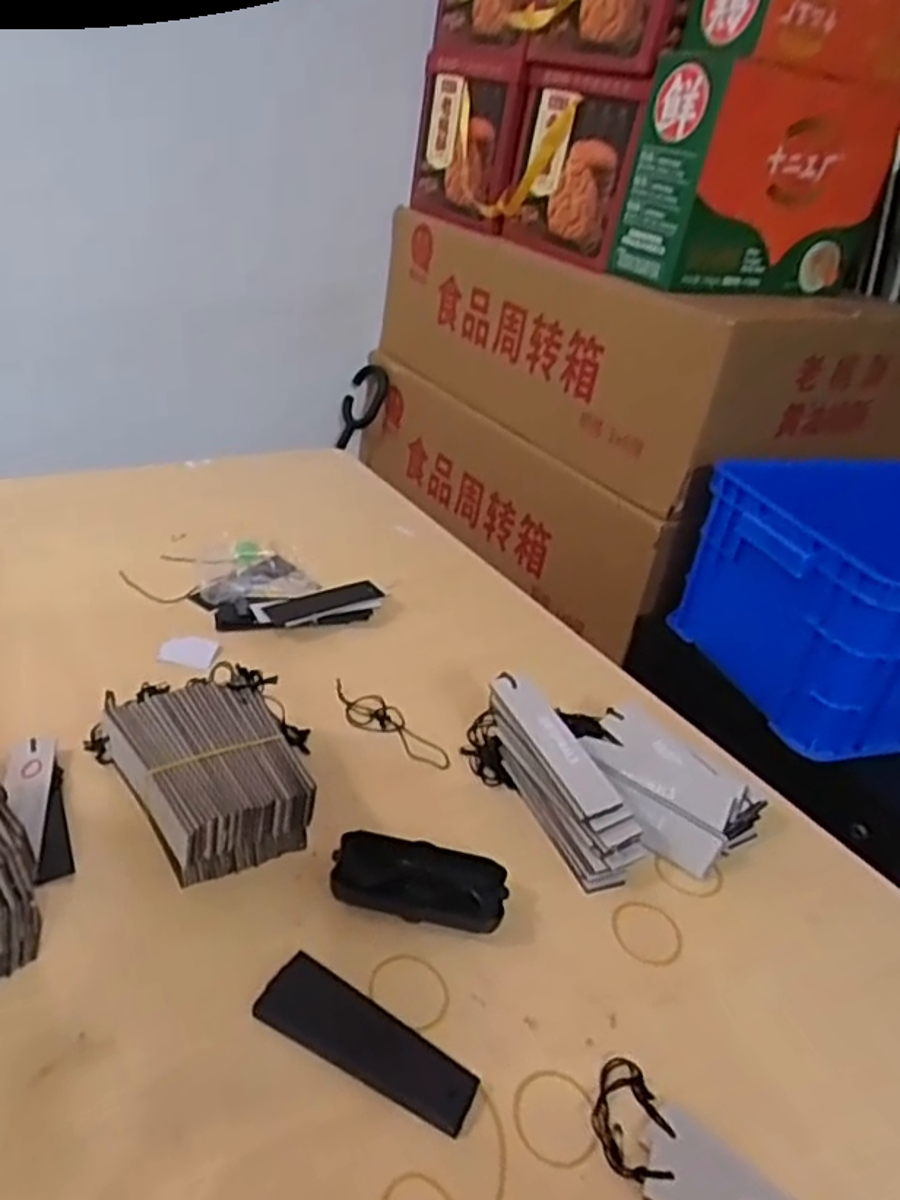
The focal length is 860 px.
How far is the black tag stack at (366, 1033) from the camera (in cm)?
47.7
